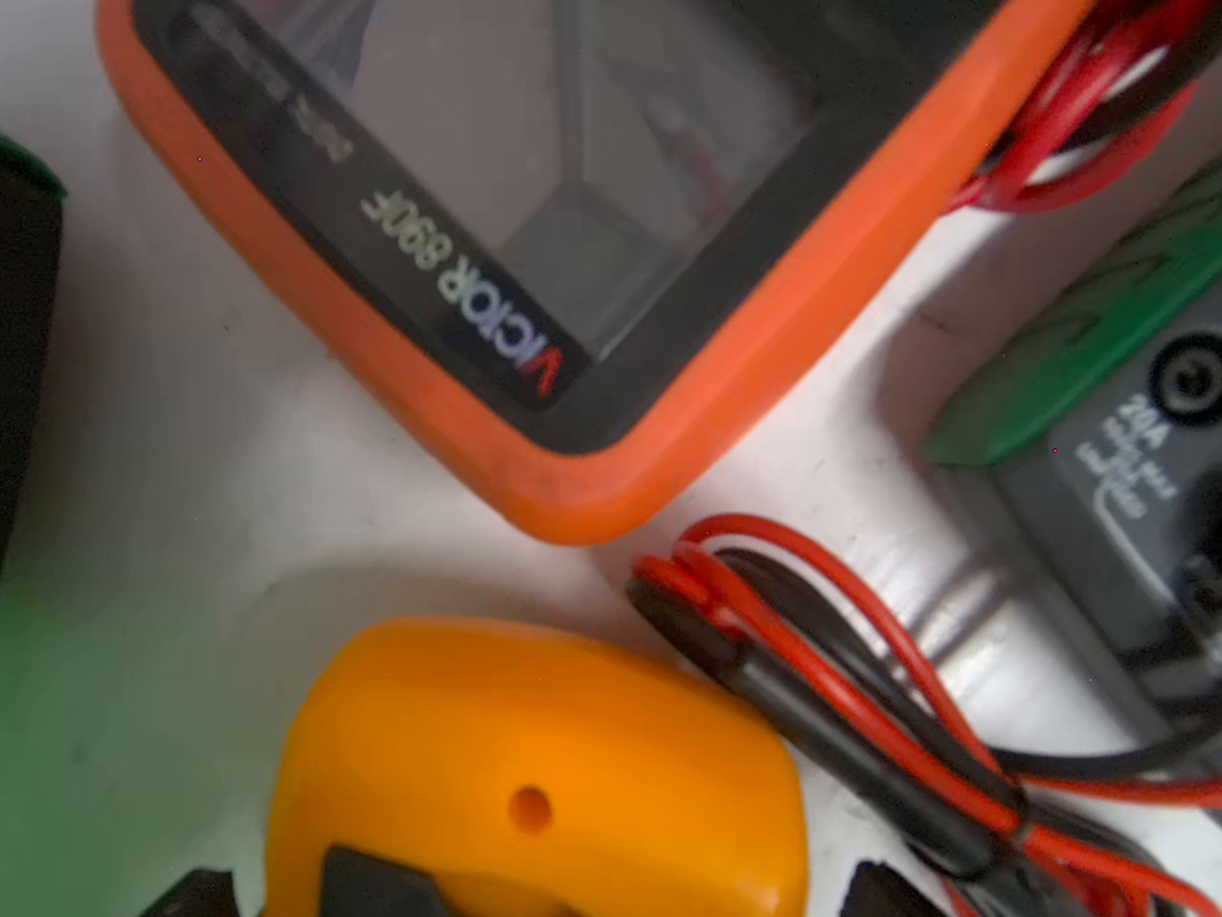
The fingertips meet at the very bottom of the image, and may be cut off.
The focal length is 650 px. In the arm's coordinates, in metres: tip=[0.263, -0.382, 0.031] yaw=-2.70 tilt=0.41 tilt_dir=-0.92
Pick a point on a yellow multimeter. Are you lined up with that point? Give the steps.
Yellow multimeter: at (530, 764)
Where the gripper would land: (540, 893)
Error right in the image ≈ 0.001 m
Error up in the image ≈ 0.028 m
Image right, in the arm's axes = (cos(yaw), sin(yaw)) = (cos(-2.70), sin(-2.70)) = (-0.904, -0.427)
Image up, in the arm's axes = (-sin(yaw), cos(yaw)) = (0.427, -0.904)
Move = error right · image right + error up · image up = 0.001 · (-0.904, -0.427) + 0.028 · (0.427, -0.904) = (0.011, -0.026) m
New position = tip + move = (0.263, -0.382) + (0.011, -0.026) = (0.274, -0.408) m
Length of the move = √(0.011² + (-0.026)²) = 0.028 m
Lined up (within 0.02 m)? 0.028 ≥ 0.02, so no
